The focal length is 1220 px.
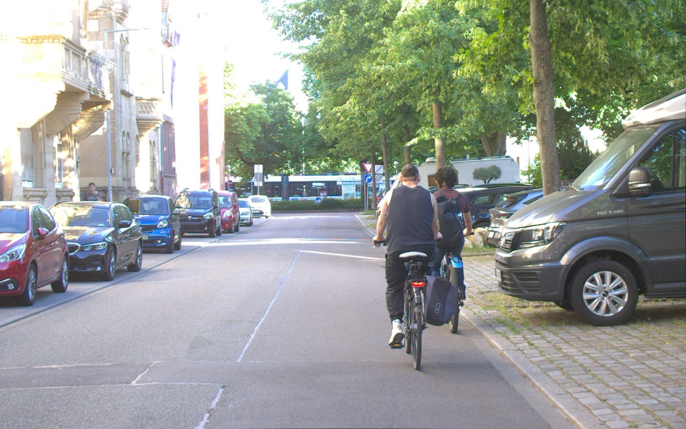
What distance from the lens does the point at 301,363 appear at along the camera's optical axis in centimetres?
1099

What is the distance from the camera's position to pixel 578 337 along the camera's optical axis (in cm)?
1237

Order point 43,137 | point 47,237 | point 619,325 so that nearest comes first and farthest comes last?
point 619,325, point 47,237, point 43,137

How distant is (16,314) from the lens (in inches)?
653

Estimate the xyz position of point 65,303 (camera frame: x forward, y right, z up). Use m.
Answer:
(18.44, -4.15, -1.39)

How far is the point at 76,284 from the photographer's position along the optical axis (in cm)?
1988

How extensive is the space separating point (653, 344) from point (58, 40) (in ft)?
69.7

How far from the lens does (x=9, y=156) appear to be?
29.1 m

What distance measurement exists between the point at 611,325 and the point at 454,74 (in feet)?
46.8

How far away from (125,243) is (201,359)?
1174 centimetres

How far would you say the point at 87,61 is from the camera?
31.6 metres

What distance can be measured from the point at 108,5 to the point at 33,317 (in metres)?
21.9

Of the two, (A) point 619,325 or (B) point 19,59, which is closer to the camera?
(A) point 619,325

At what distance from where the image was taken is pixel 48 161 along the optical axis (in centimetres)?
3253

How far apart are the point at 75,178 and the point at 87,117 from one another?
12.2 ft

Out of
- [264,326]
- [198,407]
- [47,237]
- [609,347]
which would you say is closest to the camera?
[198,407]

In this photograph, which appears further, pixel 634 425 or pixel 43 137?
pixel 43 137

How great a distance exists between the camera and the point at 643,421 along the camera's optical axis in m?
7.87

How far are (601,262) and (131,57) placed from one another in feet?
112

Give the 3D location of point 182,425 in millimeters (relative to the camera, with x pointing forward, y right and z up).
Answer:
(8037, -1039, -1406)

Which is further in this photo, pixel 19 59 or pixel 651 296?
pixel 19 59

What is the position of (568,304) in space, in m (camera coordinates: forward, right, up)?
(12.88, 2.39, -0.98)

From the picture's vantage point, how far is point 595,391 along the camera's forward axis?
9203mm
